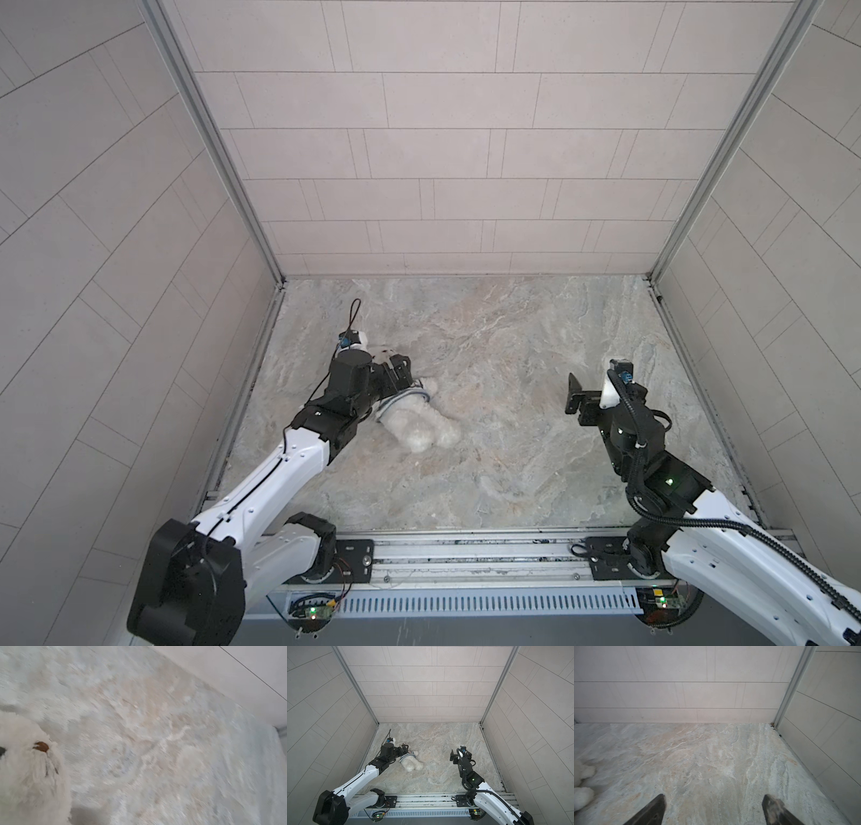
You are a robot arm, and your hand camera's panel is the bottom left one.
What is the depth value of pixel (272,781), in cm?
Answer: 64.1 cm.
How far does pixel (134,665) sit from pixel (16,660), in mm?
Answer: 230 mm.
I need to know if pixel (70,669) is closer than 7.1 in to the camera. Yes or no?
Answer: No.
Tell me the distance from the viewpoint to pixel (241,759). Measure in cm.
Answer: 57.7 cm.
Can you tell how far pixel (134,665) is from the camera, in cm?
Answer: 44.2 cm.
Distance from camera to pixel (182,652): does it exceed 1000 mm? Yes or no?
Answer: No.
